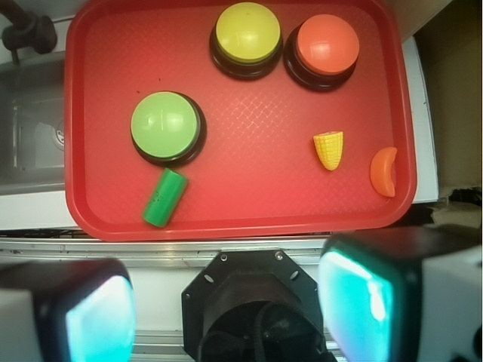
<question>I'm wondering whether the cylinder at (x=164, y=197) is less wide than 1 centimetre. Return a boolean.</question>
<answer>false</answer>
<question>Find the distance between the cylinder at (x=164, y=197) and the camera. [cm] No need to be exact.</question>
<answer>~27 centimetres</answer>
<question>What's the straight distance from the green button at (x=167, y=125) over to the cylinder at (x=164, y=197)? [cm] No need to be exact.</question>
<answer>~8 centimetres</answer>
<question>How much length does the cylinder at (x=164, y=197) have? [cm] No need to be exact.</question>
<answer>~6 centimetres</answer>
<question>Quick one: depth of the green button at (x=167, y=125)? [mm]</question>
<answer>~265 millimetres</answer>
